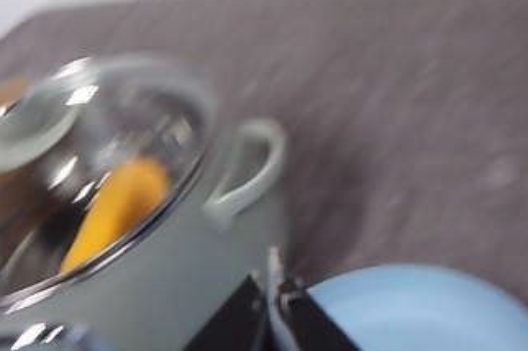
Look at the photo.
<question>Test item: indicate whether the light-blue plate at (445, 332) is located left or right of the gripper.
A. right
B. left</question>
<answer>A</answer>
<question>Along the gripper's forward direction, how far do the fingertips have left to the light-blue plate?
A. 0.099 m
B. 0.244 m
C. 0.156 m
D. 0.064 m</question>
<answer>B</answer>
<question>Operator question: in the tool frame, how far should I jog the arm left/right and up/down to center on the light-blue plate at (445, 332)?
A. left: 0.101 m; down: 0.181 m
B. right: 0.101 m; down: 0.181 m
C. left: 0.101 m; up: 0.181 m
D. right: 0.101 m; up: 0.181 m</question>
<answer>B</answer>
